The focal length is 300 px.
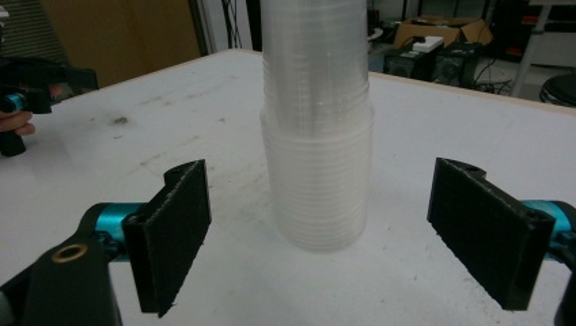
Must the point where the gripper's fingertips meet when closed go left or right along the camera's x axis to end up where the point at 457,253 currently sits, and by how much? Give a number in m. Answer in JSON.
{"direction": "right", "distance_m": 0.042}

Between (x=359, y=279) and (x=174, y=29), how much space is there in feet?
6.576

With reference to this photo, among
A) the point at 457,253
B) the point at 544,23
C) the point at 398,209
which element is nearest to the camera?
the point at 457,253

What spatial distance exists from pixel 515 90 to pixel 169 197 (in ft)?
6.009

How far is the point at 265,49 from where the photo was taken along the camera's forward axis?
155 mm

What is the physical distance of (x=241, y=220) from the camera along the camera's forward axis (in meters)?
0.239

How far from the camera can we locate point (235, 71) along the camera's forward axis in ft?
1.889

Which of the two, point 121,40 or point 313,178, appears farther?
point 121,40

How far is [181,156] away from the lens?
329 millimetres

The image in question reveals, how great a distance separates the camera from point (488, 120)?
335 mm

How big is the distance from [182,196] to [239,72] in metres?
0.522

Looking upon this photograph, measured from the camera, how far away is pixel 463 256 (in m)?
0.086

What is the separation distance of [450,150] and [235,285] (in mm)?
240

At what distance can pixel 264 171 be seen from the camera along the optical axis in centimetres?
29.2

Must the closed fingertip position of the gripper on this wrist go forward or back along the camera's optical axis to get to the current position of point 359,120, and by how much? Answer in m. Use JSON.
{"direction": "forward", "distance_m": 0.054}

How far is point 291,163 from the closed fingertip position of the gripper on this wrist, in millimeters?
62

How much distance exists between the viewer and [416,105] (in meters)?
0.382

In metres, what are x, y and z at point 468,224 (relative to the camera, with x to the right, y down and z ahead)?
(0.051, 0.018, 0.084)

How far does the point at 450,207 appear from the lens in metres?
0.091

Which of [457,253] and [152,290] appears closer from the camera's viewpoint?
[152,290]

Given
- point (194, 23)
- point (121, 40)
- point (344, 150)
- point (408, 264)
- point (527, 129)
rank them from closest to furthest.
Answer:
point (344, 150)
point (408, 264)
point (527, 129)
point (121, 40)
point (194, 23)

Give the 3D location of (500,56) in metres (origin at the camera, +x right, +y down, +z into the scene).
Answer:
(1.557, -0.777, 2.141)

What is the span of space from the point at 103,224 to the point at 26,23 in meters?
1.957

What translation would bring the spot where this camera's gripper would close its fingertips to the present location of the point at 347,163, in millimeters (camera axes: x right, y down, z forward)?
(26, -6, 60)

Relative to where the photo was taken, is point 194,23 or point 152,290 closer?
point 152,290

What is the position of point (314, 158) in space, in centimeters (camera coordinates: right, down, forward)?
(1.5, -0.2, 16.7)

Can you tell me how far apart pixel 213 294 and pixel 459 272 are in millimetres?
156
